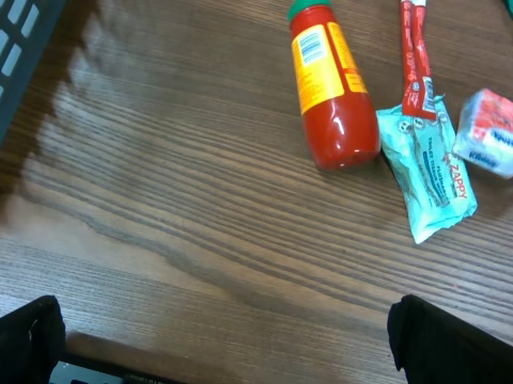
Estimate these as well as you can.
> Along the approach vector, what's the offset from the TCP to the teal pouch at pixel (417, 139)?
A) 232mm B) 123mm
A
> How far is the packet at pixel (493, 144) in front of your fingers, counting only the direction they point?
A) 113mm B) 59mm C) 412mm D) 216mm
D
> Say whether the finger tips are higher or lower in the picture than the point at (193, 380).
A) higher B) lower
A
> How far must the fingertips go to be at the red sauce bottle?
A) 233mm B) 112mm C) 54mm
A
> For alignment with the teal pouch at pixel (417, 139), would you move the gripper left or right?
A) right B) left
A
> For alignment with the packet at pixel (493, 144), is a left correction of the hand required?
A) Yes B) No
B
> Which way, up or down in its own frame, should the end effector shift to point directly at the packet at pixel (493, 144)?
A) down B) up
A
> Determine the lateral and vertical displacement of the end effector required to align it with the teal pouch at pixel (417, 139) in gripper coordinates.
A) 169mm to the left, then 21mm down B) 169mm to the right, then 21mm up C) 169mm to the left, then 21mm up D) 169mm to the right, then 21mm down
D
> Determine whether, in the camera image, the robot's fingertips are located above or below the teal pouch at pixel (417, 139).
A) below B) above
A
